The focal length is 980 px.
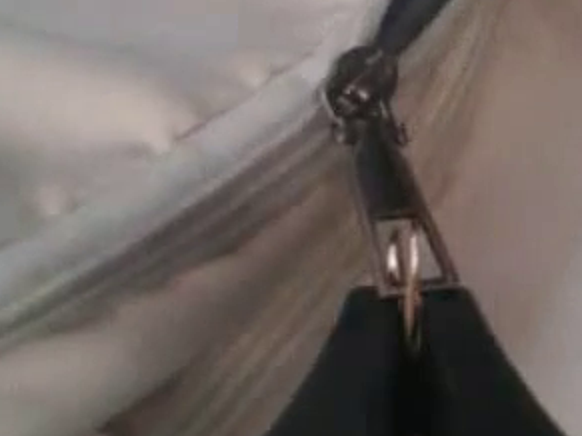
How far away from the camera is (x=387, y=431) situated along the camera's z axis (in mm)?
88

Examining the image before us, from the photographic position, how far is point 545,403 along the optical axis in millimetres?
327

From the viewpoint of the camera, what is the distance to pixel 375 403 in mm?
91

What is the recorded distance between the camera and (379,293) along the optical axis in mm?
115

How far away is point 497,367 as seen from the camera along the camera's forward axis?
0.315 feet

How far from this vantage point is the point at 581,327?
341 mm

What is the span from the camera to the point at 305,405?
3.59 inches
